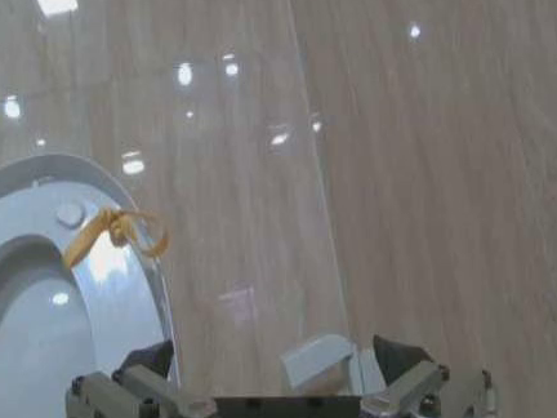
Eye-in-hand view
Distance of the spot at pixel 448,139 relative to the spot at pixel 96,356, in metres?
0.395 metres

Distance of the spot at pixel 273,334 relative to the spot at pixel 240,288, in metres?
0.092 metres

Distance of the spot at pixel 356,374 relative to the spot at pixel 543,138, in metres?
0.441 metres

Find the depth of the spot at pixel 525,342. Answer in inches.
12.6 inches

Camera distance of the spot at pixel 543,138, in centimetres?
28.2 centimetres

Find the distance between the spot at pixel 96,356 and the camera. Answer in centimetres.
44.1 centimetres

